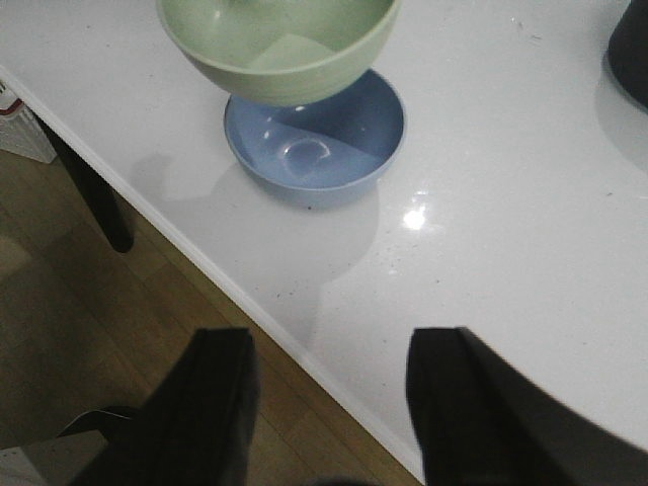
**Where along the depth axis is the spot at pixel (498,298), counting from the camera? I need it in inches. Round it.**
14in, roughly.

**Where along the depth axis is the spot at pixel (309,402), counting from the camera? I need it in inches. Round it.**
42in, roughly.

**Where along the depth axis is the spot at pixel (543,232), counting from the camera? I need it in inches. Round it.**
15in, roughly.

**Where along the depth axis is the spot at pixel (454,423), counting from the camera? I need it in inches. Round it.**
3in, roughly.

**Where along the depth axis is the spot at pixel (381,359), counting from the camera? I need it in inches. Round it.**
13in, roughly.

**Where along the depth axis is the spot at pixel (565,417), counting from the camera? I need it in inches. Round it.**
3in, roughly.

